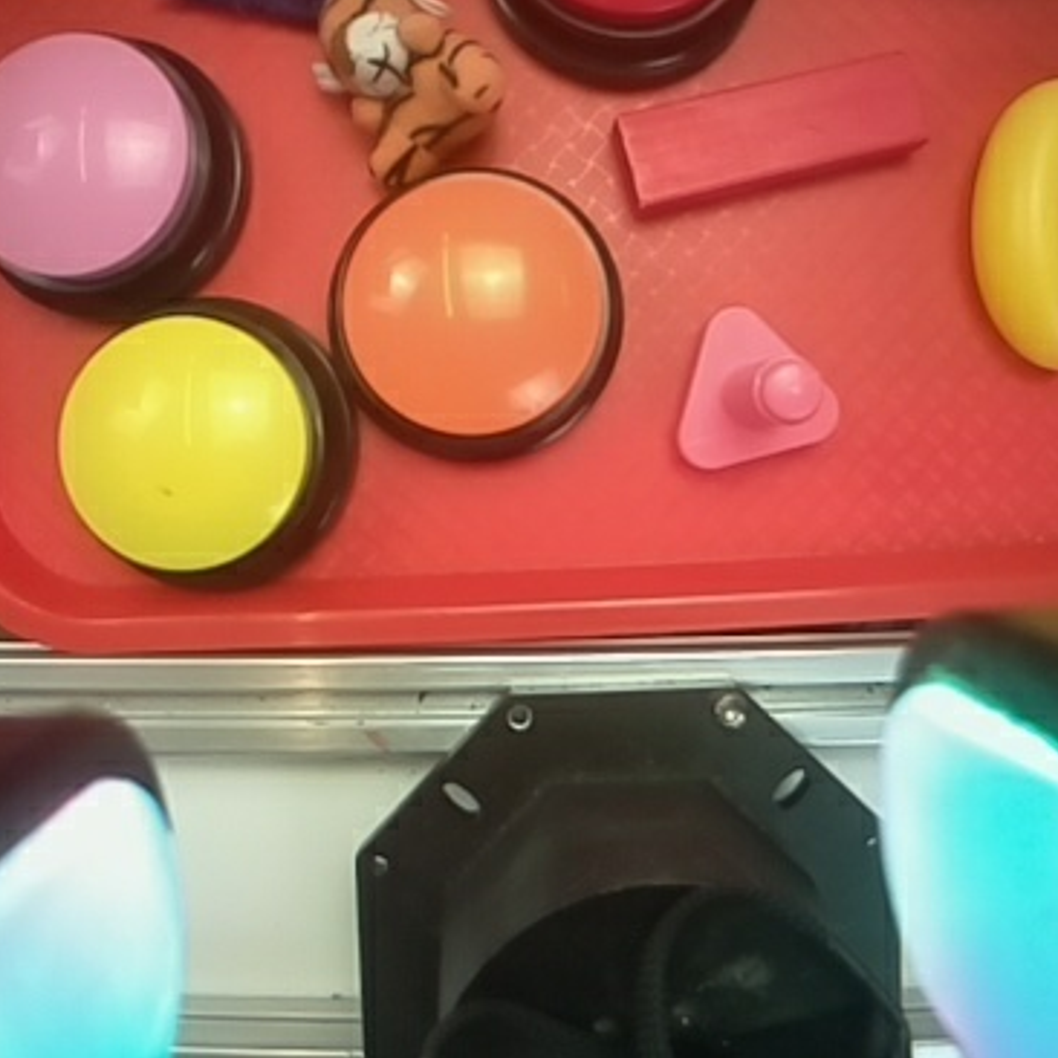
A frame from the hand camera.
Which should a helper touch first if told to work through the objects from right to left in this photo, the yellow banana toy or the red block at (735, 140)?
The yellow banana toy.
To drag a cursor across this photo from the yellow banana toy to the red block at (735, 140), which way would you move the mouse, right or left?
Left.
